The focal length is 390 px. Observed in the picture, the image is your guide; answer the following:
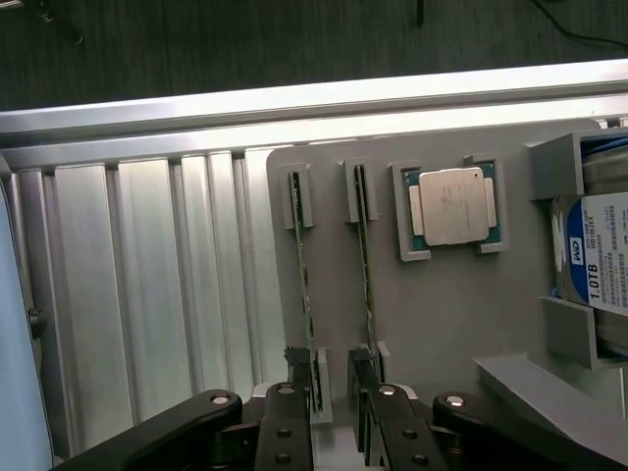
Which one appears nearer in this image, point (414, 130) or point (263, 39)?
point (414, 130)

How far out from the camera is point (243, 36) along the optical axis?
1.071m

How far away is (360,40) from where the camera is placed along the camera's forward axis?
3.547 feet

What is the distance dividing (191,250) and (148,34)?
1.074 meters

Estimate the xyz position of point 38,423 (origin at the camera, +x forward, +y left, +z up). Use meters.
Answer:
(0.203, 0.145, -0.097)

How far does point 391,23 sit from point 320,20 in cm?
20.0

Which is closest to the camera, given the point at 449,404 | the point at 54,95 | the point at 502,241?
the point at 449,404

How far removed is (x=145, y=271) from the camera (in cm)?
24.2

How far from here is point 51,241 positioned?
240 millimetres

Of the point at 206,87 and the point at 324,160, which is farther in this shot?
the point at 206,87

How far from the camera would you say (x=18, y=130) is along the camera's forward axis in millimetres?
236

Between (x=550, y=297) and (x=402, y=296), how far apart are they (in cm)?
9.0

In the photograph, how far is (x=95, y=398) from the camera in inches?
9.55

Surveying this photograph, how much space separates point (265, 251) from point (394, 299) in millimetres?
85

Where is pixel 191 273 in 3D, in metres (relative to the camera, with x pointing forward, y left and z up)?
(0.243, 0.076, -0.021)

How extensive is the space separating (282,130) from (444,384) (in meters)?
0.188

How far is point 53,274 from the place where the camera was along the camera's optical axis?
9.44 inches

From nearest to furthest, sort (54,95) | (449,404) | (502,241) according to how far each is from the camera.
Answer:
1. (449,404)
2. (502,241)
3. (54,95)

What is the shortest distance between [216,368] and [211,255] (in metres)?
0.072

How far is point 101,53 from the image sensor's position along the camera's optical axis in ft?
3.477

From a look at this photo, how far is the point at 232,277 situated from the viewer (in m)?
0.243

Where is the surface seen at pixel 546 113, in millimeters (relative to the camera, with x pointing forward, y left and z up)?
(244, -149, 81)
